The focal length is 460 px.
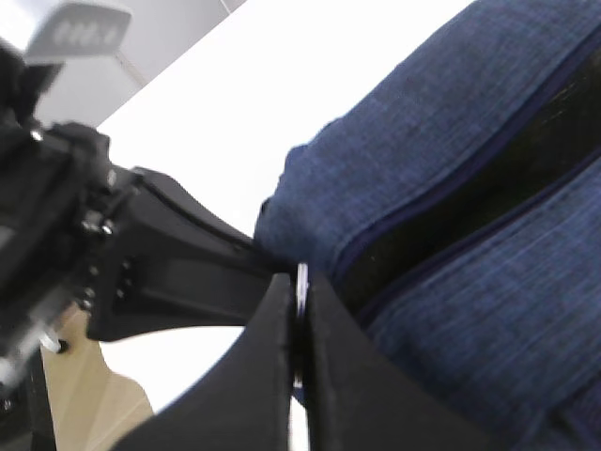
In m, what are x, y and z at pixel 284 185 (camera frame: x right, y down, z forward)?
(-0.007, -0.009, 0.182)

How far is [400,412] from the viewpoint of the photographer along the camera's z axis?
0.207 ft

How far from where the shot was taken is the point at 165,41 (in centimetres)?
134.3

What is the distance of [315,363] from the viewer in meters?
0.083

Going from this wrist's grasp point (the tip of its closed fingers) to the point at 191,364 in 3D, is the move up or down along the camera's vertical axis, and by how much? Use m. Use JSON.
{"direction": "down", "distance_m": 0.108}

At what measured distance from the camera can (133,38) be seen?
4.179 ft

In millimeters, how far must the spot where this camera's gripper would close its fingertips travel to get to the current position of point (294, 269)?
55

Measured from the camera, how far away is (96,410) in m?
1.421

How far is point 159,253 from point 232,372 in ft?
0.349

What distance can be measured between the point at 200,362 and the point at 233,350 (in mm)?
341

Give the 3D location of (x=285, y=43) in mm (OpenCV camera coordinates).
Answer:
(-24, -243, 678)

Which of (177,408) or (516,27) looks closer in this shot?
(177,408)

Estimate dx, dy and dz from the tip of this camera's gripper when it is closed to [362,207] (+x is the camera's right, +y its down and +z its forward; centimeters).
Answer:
(2.3, -2.6, 4.2)

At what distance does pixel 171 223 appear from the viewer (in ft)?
0.574

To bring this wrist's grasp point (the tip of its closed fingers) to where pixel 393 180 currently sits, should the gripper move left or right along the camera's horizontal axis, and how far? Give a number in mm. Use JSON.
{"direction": "right", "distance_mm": 34}

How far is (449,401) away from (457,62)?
0.406 ft

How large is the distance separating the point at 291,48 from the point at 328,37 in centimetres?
6.0

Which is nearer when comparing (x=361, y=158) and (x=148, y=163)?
(x=361, y=158)

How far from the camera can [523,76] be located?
0.172 meters

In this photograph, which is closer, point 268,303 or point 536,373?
point 268,303

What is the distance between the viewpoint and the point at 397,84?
0.186 meters

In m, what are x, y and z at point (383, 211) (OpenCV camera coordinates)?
(0.028, 0.001, 0.160)

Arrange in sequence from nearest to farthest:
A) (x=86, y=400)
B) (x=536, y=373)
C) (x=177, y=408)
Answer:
(x=177, y=408), (x=536, y=373), (x=86, y=400)

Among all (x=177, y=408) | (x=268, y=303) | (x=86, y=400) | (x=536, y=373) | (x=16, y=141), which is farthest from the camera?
(x=86, y=400)

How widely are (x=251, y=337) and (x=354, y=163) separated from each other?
100 millimetres

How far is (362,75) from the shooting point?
0.543m

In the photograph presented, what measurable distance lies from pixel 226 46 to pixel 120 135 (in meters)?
0.234
